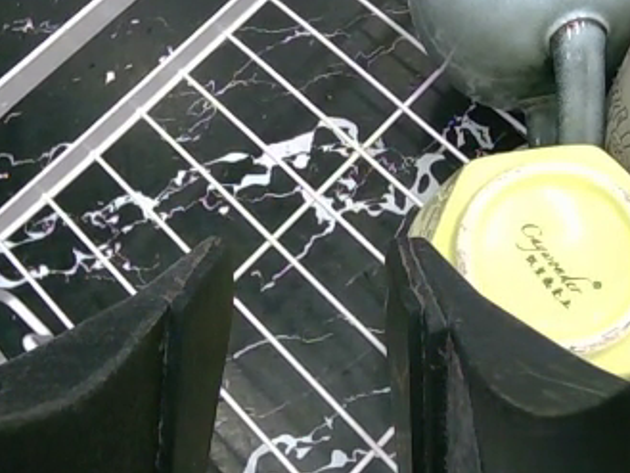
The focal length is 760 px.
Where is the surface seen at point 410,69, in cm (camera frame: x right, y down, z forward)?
(4.8, -8.3, 36.7)

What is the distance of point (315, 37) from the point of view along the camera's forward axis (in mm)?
379

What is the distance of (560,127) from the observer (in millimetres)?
242

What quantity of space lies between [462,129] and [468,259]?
0.19m

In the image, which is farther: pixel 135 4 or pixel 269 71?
pixel 135 4

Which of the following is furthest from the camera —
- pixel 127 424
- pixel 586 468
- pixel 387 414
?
pixel 387 414

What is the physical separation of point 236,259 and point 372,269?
0.206 feet

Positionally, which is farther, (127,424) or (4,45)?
(4,45)

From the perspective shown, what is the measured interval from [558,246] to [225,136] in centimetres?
22.5

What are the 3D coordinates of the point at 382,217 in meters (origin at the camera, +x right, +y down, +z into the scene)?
(0.031, -0.009, 0.348)

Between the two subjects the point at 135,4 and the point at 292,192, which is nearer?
the point at 292,192

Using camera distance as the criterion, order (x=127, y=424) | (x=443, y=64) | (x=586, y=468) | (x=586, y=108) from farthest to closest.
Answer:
(x=443, y=64) → (x=586, y=108) → (x=127, y=424) → (x=586, y=468)

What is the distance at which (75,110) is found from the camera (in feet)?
1.26

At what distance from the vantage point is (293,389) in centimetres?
33.1

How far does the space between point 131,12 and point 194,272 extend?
1.035 ft

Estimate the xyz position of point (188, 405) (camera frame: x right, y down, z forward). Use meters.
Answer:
(-0.018, 0.023, 0.109)

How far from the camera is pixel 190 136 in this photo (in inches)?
14.67

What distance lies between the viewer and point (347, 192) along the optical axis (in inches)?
13.93

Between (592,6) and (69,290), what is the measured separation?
0.26 meters

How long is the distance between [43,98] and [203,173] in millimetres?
100

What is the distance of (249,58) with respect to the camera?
1.249ft

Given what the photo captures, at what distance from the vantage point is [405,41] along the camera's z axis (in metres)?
0.37

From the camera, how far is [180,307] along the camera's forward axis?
0.10 metres
